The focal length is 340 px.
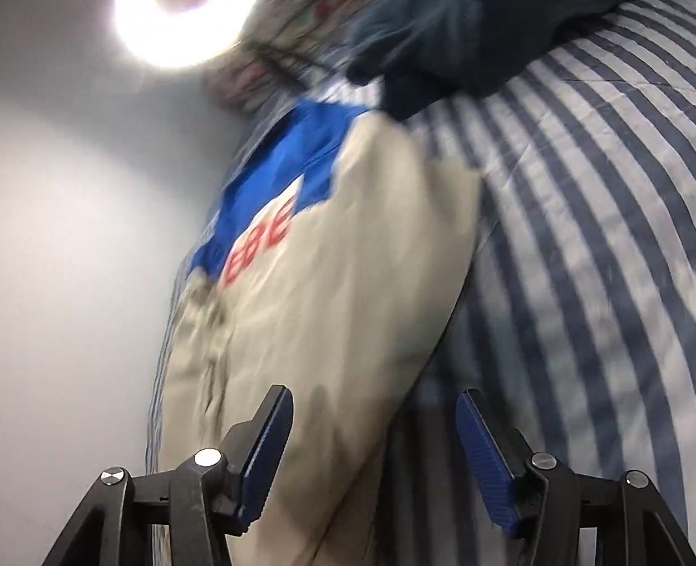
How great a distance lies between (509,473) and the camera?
66 millimetres

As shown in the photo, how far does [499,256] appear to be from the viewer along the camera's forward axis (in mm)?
151

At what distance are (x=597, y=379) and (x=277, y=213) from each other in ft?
1.12

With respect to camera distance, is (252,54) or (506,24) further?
(252,54)

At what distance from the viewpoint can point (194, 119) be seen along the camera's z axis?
0.98 m

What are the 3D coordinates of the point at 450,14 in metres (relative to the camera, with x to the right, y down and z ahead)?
(0.076, -0.213, 0.199)

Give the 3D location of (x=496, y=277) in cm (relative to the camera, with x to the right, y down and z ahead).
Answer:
(6.8, -0.3, 14.8)

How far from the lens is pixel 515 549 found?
0.09m

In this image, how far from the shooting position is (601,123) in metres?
0.13

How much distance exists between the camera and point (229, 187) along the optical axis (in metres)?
0.56

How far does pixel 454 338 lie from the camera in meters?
0.15

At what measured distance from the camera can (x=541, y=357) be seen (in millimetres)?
117

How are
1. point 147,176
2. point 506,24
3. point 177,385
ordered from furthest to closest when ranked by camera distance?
point 147,176, point 177,385, point 506,24

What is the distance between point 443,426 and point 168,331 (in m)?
0.66

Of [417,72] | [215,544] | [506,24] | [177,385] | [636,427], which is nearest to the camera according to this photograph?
[215,544]

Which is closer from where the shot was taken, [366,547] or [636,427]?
[636,427]

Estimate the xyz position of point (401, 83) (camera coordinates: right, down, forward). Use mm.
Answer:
(44, -175, 262)

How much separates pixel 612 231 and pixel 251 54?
660mm

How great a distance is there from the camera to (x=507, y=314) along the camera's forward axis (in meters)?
0.14

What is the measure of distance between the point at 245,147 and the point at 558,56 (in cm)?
89.8

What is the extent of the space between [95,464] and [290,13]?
49.75 inches

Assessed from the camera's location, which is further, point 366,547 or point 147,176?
point 147,176

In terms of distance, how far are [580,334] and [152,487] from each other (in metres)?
0.15
